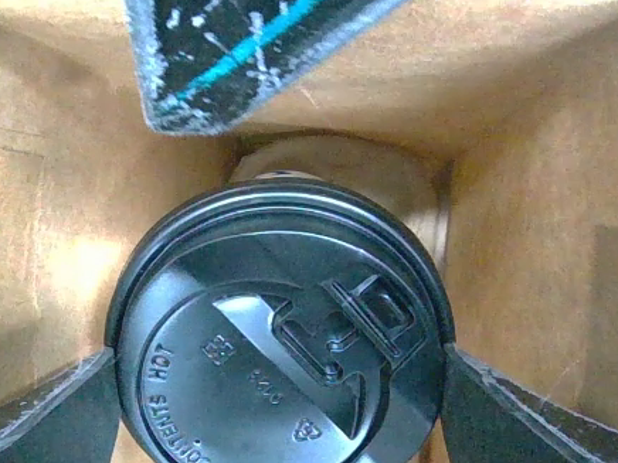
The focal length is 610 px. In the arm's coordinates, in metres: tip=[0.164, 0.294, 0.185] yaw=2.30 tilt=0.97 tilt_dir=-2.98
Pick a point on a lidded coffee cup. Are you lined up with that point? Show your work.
Lidded coffee cup: at (254, 421)
Spot straight below the gripper: (278, 363)
Gap right in the image ≈ -0.008 m
Gap up in the image ≈ -0.013 m
Image right, in the arm's axes = (cos(yaw), sin(yaw)) = (cos(2.30), sin(2.30)) = (-0.666, 0.746)
Image up, in the arm's axes = (-sin(yaw), cos(yaw)) = (-0.746, -0.666)
Move = gap right * image right + gap up * image up = -0.008 * (-0.666, 0.746) + (-0.013) * (-0.746, -0.666) = (0.015, 0.003) m
New position = tip + move = (0.164, 0.294) + (0.015, 0.003) = (0.179, 0.297) m
Length of the move = sqrt(0.015^2 + 0.003^2) = 0.015 m
Lined up (within 0.02 m)? 0.015 < 0.02, so yes
